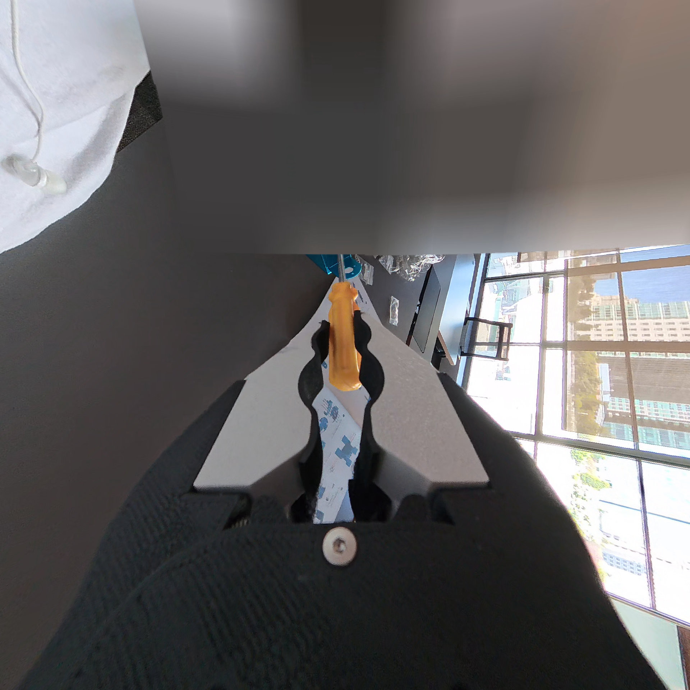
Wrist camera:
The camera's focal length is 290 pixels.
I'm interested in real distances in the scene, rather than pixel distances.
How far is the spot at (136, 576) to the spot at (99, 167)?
27.2 centimetres
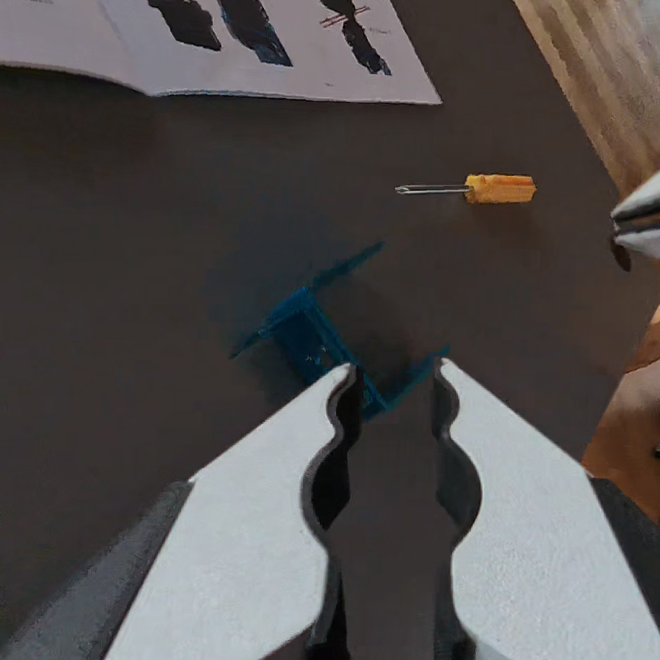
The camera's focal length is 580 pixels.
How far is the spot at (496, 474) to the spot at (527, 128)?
43.9 centimetres
